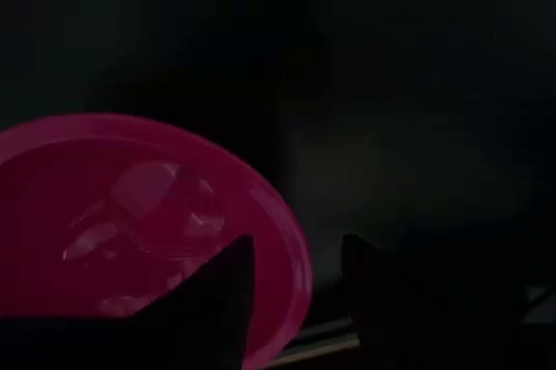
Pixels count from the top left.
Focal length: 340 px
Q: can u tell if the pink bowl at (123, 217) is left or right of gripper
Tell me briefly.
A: With respect to the fingers, the pink bowl at (123, 217) is located on the left.
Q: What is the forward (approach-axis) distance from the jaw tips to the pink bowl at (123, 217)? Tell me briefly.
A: Along the tool axis, the pink bowl at (123, 217) sits beyond the tool tip by 3.5cm.
